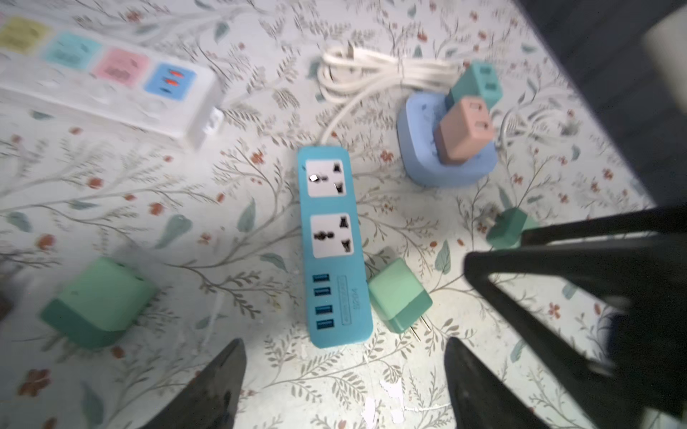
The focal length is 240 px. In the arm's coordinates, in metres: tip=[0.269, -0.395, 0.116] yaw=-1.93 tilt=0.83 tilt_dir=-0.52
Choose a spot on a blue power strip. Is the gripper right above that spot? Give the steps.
Blue power strip: pixel (337, 295)
Going straight down, the gripper lands at: (321, 332)
Gap right in the picture ≈ 0.012 m
Gap up in the picture ≈ 0.025 m
Picture right, in the arm's axes = (cos(yaw), sin(yaw)) = (cos(-1.93), sin(-1.93)) = (-0.352, -0.936)
Picture up, in the arm's axes = (-sin(yaw), cos(yaw)) = (0.936, -0.352)
Move = gap right × picture right + gap up × picture up = 0.012 × (-0.352, -0.936) + 0.025 × (0.936, -0.352) = (0.019, -0.020) m
Target = tip + move = (0.269, -0.395) + (0.019, -0.020) = (0.288, -0.415) m
Length of the move = √(0.019² + (-0.020)²) = 0.028 m
Lined up (within 0.02 m)? 0.028 ≥ 0.02, so no
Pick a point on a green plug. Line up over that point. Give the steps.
Green plug: pixel (513, 221)
Going straight down, the gripper lands at: (321, 332)
Gap right in the picture ≈ 0.191 m
Gap up in the picture ≈ 0.092 m
Picture right, in the arm's axes = (cos(yaw), sin(yaw)) = (cos(-1.93), sin(-1.93)) = (-0.352, -0.936)
Picture up, in the arm's axes = (-sin(yaw), cos(yaw)) = (0.936, -0.352)
Move = gap right × picture right + gap up × picture up = 0.191 × (-0.352, -0.936) + 0.092 × (0.936, -0.352) = (0.019, -0.211) m
Target = tip + move = (0.269, -0.395) + (0.019, -0.211) = (0.288, -0.606) m
Length of the move = √(0.019² + (-0.211)²) = 0.212 m
Lined up to begin with (within 0.02 m)? 0.212 ≥ 0.02, so no
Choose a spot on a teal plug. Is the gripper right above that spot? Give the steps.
Teal plug: pixel (399, 297)
Going straight down, the gripper lands at: (321, 332)
Gap right in the picture ≈ 0.064 m
Gap up in the picture ≈ 0.024 m
Picture right, in the arm's axes = (cos(yaw), sin(yaw)) = (cos(-1.93), sin(-1.93)) = (-0.352, -0.936)
Picture up, in the arm's axes = (-sin(yaw), cos(yaw)) = (0.936, -0.352)
Move = gap right × picture right + gap up × picture up = 0.064 × (-0.352, -0.936) + 0.024 × (0.936, -0.352) = (0.000, -0.068) m
Target = tip + move = (0.269, -0.395) + (0.000, -0.068) = (0.269, -0.463) m
Length of the move = √(0.000² + (-0.068)²) = 0.068 m
Lined up (within 0.02 m)? 0.068 ≥ 0.02, so no
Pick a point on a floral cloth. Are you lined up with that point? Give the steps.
Floral cloth: pixel (98, 192)
Going straight down, the gripper lands at: (321, 332)
Gap right in the picture ≈ -0.191 m
Gap up in the picture ≈ 0.105 m
Picture right, in the arm's axes = (cos(yaw), sin(yaw)) = (cos(-1.93), sin(-1.93)) = (-0.352, -0.936)
Picture up, in the arm's axes = (-sin(yaw), cos(yaw)) = (0.936, -0.352)
Move = gap right × picture right + gap up × picture up = -0.191 × (-0.352, -0.936) + 0.105 × (0.936, -0.352) = (0.166, 0.142) m
Target = tip + move = (0.269, -0.395) + (0.166, 0.142) = (0.435, -0.253) m
Length of the move = √(0.166² + 0.142²) = 0.218 m
Lined up (within 0.02 m)? 0.218 ≥ 0.02, so no
